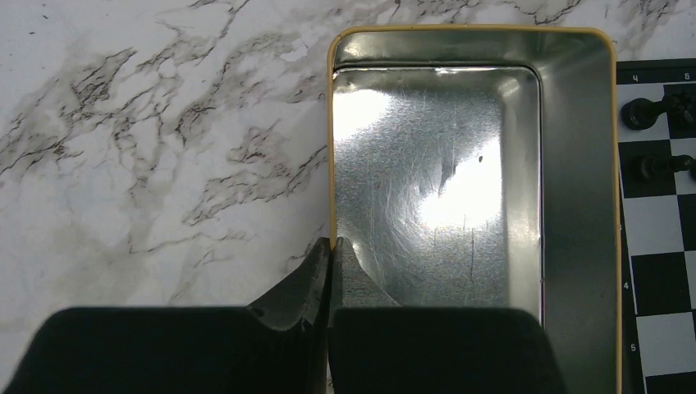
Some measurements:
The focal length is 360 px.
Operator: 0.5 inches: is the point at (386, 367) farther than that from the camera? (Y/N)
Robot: Y
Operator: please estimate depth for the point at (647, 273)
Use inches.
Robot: 7.6 inches.
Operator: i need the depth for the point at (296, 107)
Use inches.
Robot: 7.9 inches or so.
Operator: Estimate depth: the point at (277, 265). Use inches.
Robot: That's 7.6 inches.
